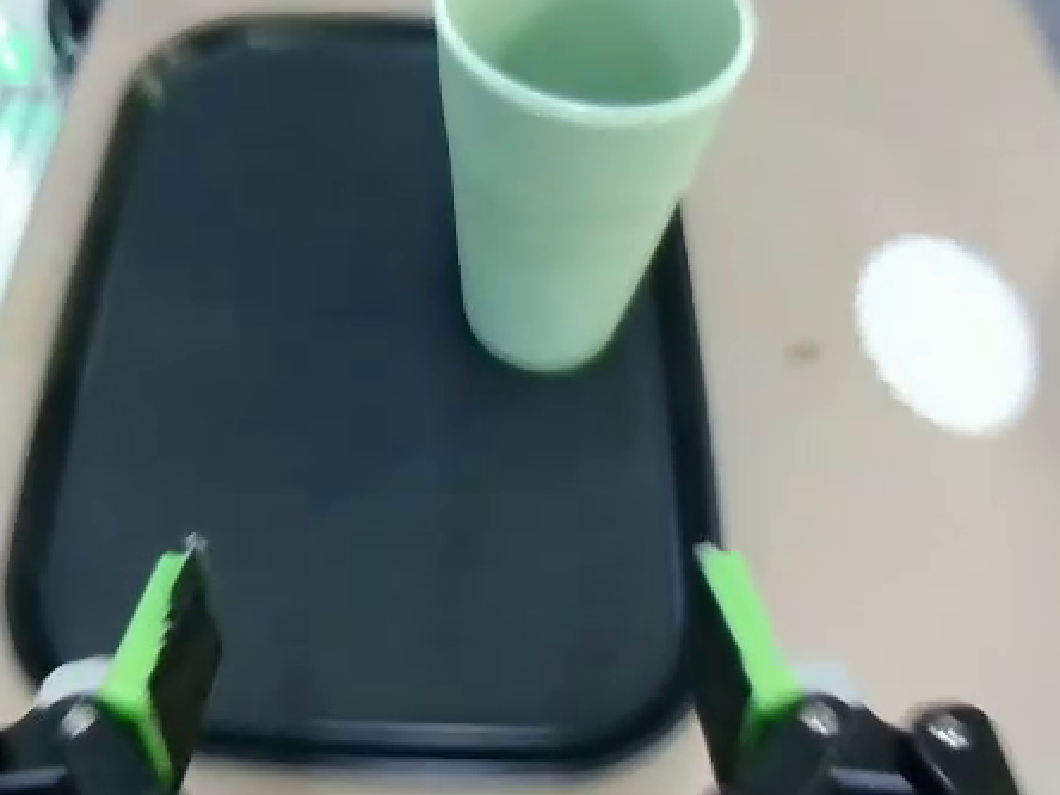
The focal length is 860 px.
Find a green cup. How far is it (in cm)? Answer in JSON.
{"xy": [590, 125], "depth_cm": 19.8}
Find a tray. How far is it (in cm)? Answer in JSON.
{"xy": [285, 450], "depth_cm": 32.7}
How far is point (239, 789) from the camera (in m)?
0.269
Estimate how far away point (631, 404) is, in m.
0.333
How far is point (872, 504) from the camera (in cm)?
31.3
